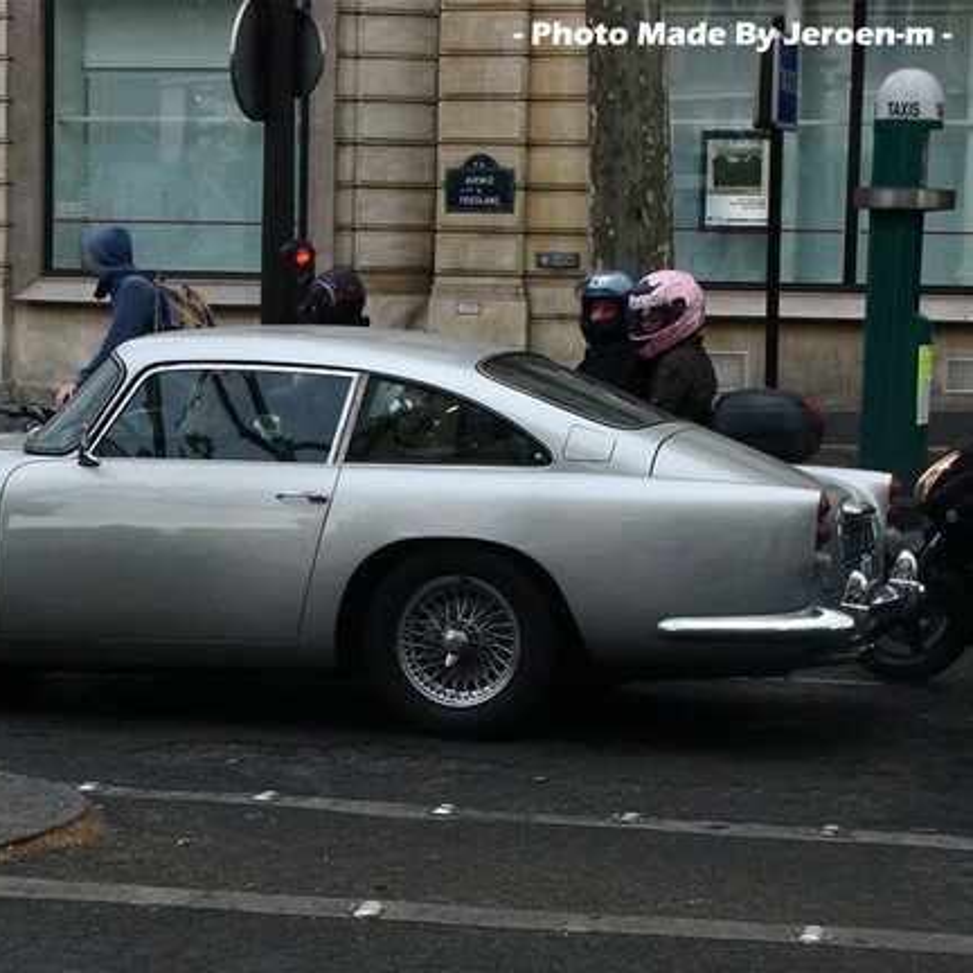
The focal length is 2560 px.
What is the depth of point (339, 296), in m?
12.78
